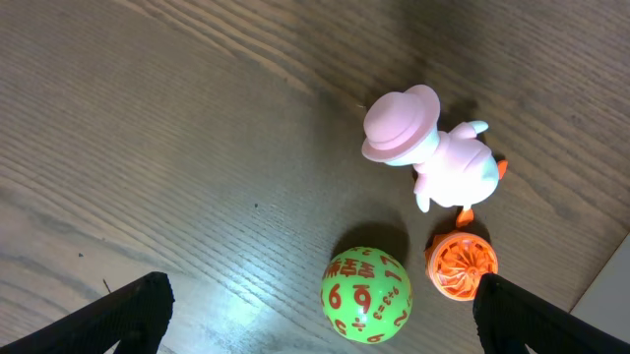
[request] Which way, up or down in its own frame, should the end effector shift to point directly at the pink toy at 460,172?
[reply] down
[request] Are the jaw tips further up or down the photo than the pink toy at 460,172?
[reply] down
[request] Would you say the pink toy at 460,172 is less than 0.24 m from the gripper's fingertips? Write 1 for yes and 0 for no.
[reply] 1
